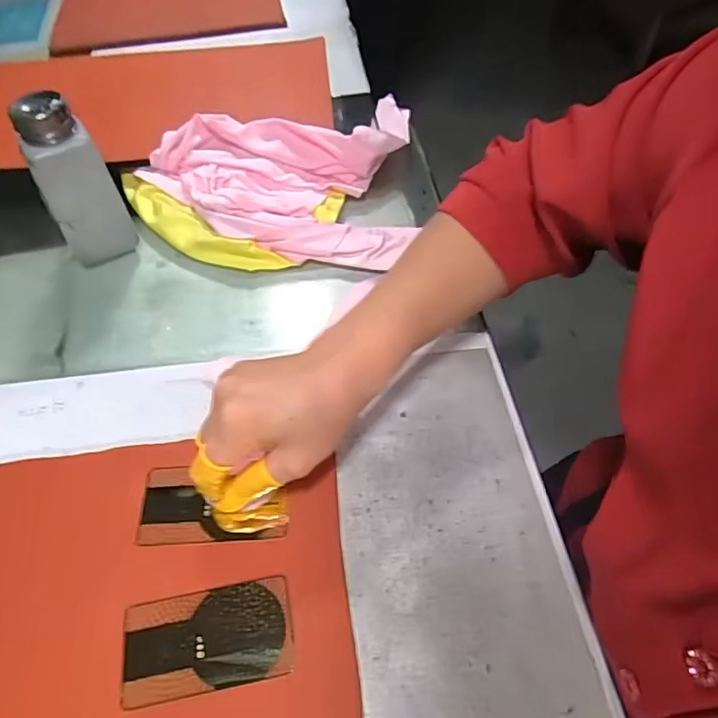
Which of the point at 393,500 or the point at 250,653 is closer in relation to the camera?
the point at 250,653

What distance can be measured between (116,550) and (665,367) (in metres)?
0.295

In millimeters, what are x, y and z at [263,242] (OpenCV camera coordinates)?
(-78, -96, 458)

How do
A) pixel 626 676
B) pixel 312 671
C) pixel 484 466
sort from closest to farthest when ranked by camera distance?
pixel 626 676
pixel 312 671
pixel 484 466

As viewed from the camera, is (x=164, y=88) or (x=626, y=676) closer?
(x=626, y=676)

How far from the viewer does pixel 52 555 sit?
0.319 metres

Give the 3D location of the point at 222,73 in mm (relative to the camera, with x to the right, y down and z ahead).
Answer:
(-167, -348, 680)

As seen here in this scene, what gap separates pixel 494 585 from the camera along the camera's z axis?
1.011 ft

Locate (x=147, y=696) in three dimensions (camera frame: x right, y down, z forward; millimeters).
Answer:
(-103, 164, 270)

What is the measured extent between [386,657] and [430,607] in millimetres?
34

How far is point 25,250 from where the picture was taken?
1.615ft

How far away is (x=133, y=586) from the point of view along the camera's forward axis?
30.1 centimetres

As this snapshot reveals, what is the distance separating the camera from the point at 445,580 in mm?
310

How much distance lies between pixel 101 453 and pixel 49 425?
0.052 metres

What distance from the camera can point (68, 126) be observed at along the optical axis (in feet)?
1.305

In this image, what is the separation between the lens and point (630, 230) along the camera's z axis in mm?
296

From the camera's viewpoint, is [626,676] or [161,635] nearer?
[626,676]

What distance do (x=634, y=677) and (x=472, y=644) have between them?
0.082 meters

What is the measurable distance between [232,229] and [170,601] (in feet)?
0.943

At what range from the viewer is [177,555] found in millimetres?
311

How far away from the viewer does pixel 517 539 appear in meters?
0.322

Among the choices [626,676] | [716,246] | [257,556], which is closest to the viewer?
[716,246]

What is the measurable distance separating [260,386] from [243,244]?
198 millimetres
